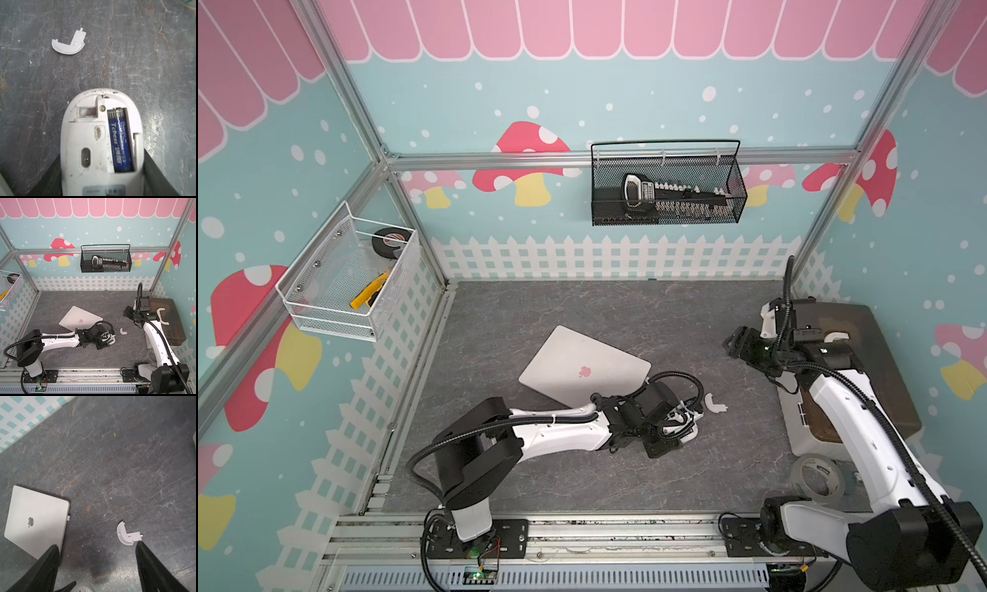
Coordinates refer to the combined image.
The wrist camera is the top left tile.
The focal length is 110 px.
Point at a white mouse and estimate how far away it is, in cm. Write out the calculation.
Position in the image: (88, 135)
Edge pixels: (60, 142), (143, 142)
Span in the image = 143 − 60 = 83 px
Real span ≈ 5.3 cm
Distance from the camera = focal length × real span ÷ span in the image = 110 × 5.3 ÷ 83 = 7.0 cm
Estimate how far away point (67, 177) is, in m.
0.063
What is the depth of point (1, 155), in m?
0.153
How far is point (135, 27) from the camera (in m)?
0.195
